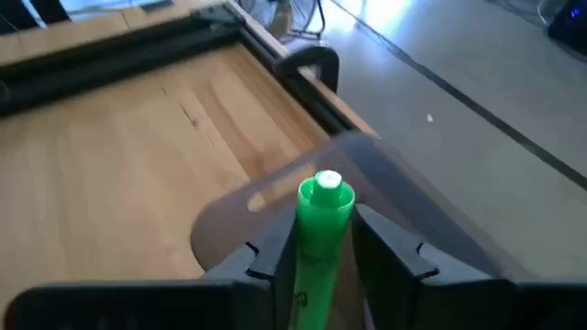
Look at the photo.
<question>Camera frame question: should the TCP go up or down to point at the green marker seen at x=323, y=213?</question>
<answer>up</answer>
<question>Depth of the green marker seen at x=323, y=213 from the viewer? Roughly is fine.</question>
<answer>about 9 cm</answer>
